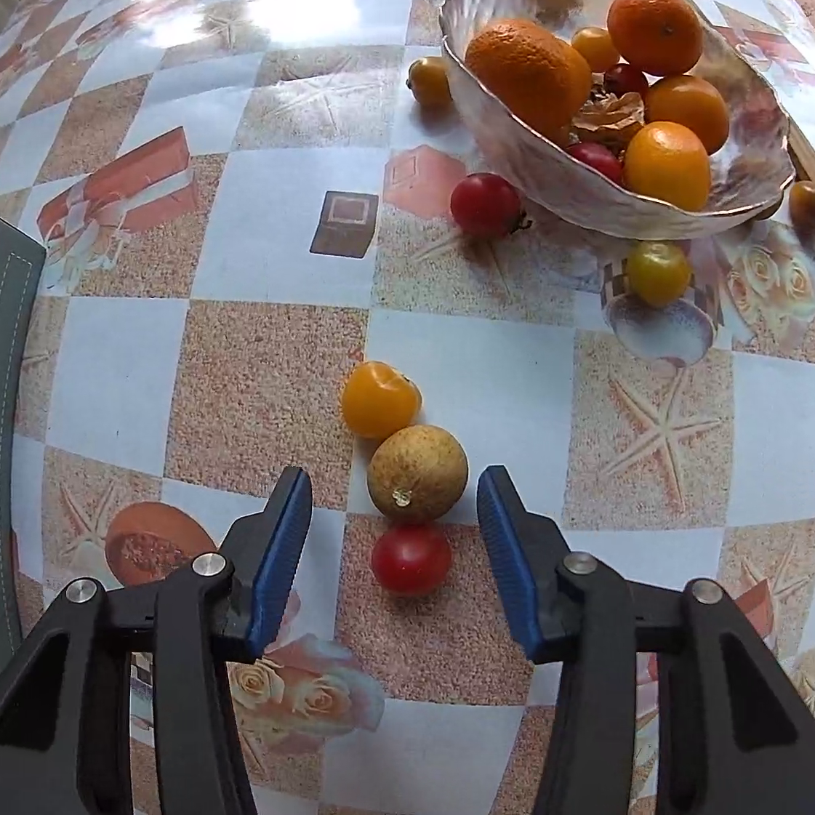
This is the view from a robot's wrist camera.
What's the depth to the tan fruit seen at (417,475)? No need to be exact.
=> About 11 centimetres
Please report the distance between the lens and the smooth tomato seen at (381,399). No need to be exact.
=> About 12 centimetres
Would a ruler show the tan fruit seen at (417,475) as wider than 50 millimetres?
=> No
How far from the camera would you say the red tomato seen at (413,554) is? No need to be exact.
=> About 11 centimetres
